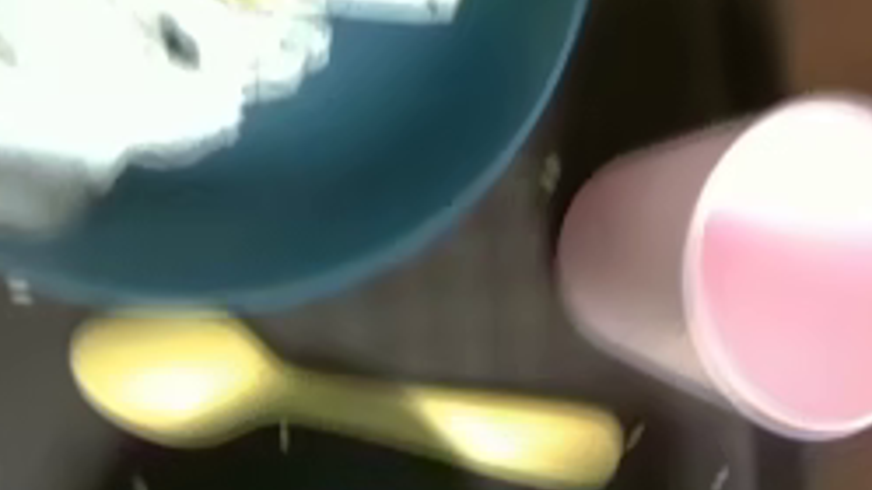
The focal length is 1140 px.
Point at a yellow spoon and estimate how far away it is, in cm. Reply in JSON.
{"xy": [180, 376], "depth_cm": 29.3}
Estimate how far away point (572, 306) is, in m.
0.332
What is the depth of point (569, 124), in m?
0.339
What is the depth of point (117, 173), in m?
0.294
